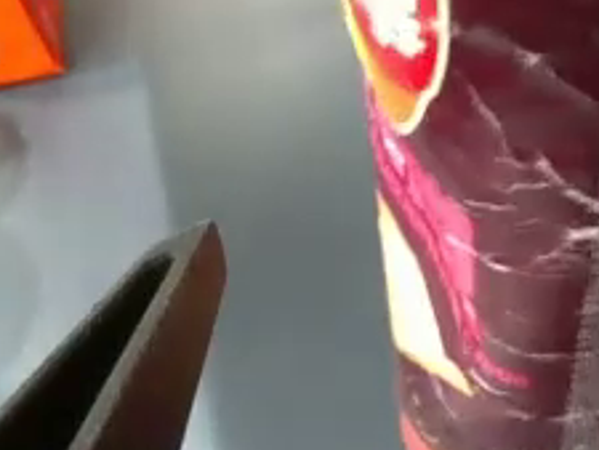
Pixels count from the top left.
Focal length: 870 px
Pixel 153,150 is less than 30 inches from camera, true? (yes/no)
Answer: Yes.
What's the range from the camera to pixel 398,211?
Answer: Around 4.3 inches.
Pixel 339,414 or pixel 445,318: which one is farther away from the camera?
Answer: Pixel 339,414.
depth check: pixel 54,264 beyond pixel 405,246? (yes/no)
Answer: Yes.
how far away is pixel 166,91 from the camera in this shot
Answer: Around 13.2 inches.
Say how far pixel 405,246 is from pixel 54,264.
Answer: Around 7.7 inches.
